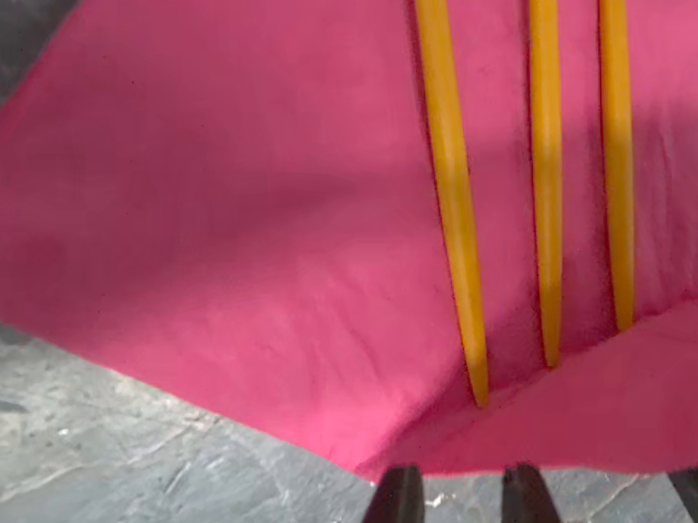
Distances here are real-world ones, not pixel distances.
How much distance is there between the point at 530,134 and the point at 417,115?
0.109ft

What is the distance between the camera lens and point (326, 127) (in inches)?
5.62

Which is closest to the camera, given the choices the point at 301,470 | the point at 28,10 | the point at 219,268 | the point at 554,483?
the point at 28,10

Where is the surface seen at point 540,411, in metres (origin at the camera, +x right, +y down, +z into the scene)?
(0.050, 0.035, 0.163)

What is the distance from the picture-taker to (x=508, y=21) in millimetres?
149

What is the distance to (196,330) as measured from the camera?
0.148 meters

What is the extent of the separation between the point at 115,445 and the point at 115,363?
0.019 metres

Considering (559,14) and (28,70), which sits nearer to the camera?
(28,70)

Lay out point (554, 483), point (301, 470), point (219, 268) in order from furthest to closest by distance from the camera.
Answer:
point (554, 483) → point (301, 470) → point (219, 268)

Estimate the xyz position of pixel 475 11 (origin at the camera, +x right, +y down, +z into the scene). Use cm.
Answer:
(3.1, -5.7, 14.5)

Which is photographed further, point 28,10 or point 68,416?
point 68,416

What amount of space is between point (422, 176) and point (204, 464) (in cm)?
7.9

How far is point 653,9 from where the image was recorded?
0.161 metres

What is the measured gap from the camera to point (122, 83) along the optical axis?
12.8cm

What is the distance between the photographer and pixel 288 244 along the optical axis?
14.9 centimetres

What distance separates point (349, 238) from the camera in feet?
0.502

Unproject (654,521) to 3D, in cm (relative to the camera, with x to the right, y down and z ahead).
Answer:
(11.0, 8.5, 22.6)

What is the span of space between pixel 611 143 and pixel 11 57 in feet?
0.467

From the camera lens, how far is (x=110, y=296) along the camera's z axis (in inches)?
5.48

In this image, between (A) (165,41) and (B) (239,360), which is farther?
(B) (239,360)

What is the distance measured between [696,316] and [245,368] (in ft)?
0.431

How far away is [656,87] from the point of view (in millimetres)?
169

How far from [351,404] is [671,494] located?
136 millimetres
